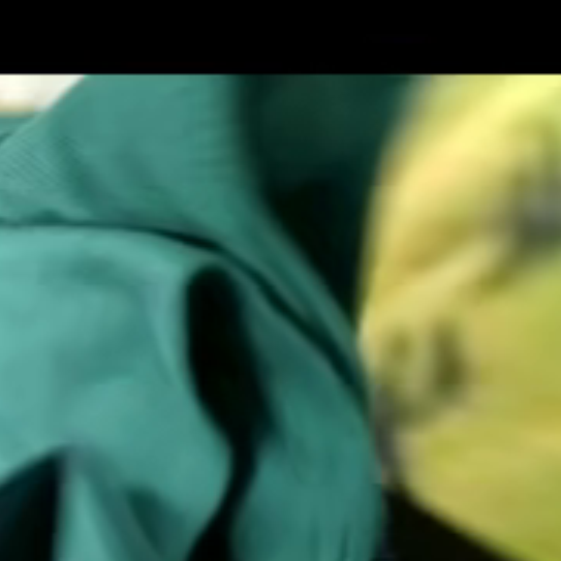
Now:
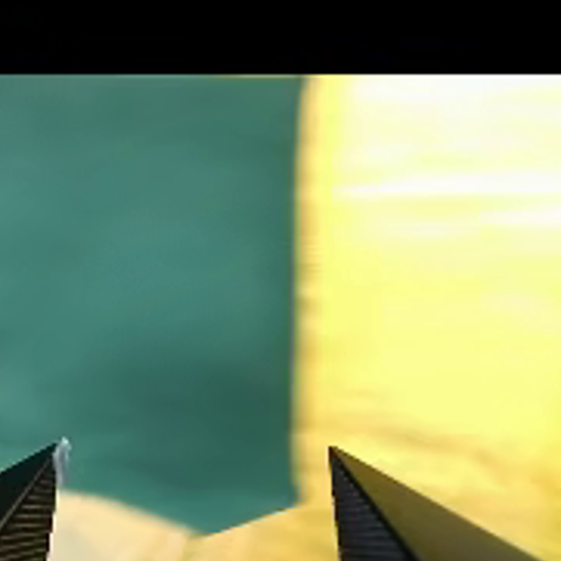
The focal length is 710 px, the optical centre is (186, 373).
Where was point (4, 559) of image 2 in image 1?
on the gripper
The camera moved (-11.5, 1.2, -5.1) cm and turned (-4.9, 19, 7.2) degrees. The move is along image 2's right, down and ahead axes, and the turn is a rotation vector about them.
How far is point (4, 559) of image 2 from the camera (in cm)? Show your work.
Same point in image 1: it moves with the camera, so can't triangulate
Depth ≈ 15.1 cm
